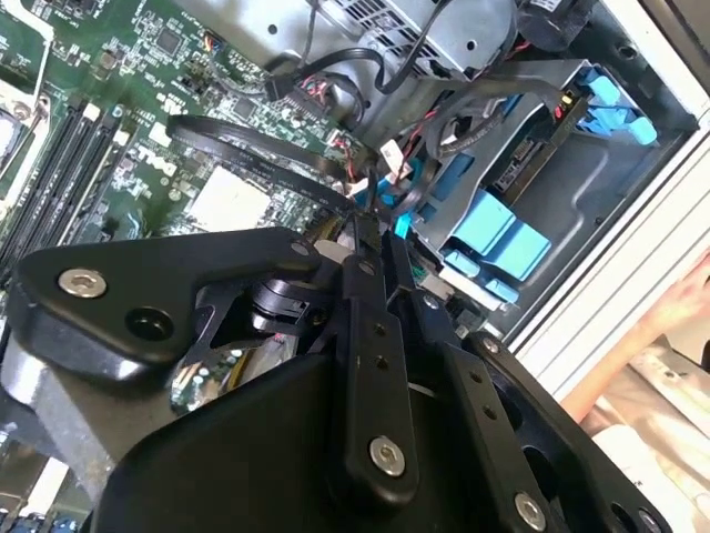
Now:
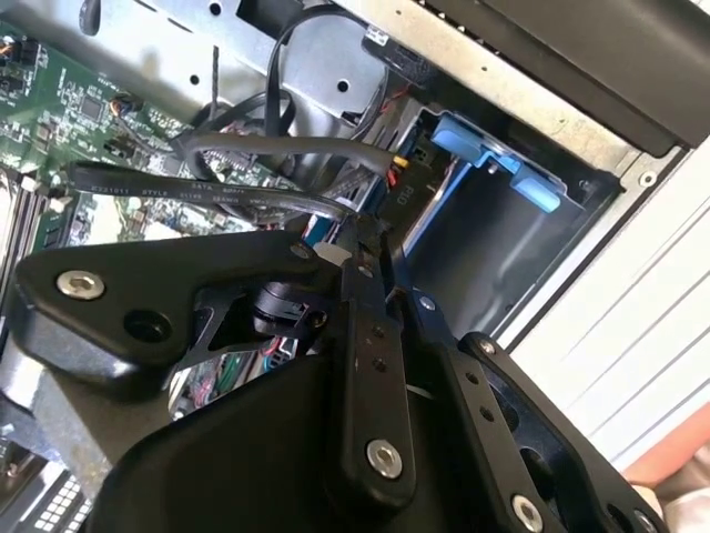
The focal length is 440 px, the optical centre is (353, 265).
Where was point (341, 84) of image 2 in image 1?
[469, 44]
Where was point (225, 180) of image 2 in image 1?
[293, 130]
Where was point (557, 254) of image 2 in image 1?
[641, 177]
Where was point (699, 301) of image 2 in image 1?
[626, 253]
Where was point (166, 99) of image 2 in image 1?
[241, 44]
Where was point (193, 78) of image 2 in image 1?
[271, 27]
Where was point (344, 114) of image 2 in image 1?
[467, 69]
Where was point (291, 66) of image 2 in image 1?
[434, 25]
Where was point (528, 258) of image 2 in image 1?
[602, 186]
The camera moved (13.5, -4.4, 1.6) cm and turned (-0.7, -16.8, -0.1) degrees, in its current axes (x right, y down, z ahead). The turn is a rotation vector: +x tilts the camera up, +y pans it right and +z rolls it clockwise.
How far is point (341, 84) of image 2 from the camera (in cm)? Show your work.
Match in image 1: (469, 44)
Lens distortion: small
With the camera's turn undone = (469, 44) rotated by (0.7, 16.8, 0.1) degrees = (625, 7)
Disparity in x = 625 − 341 = 284 px
Pixels from centre = 625 − 353 = 272 px
Depth = (focal length × move right − pixels from centre × move ahead) / disparity = (440 × 13.5 − 272 × 1.6) / 284 = (5940 − 435.2) / 284 = 5504.8 / 284 = 19.4 cm
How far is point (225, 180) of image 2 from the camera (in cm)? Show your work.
Match in image 1: (293, 130)
Lens distortion: small
With the camera's turn undone = (293, 130) rotated by (0.7, 16.8, 0.1) degrees = (423, 124)
Disparity in x = 423 − 225 = 198 px
Pixels from centre = 423 − 353 = 70 px
Depth = (focal length × move right − pixels from centre × move ahead) / disparity = (440 × 13.5 − 70 × 1.6) / 198 = (5940 − 112) / 198 = 5828 / 198 = 29.4 cm
